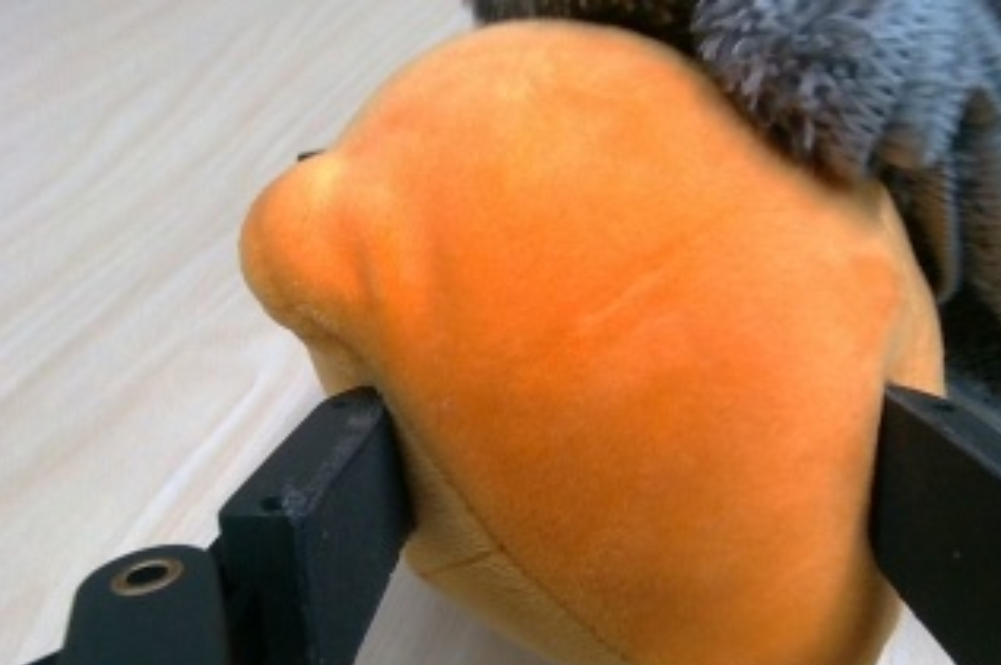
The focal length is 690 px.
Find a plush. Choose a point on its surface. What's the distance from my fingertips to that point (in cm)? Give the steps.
Where the fingertips would meet: pixel (628, 426), depth ≈ 11.4 cm
Plush: pixel (628, 311), depth ≈ 7.6 cm
Ahead = object depth − fingertip depth = 7.6 − 11.4 = -3.8 cm
Right of the fingertips ≈ -0.3 cm
Down from the fingertips ≈ -1.5 cm
Total distance = √(ahead² + right² + down²) = √((-3.8)² + (-0.3)² + (-1.5)²) = 4.1 cm
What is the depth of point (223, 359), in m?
0.204
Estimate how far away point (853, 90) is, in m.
0.080
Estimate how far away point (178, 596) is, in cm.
6.0
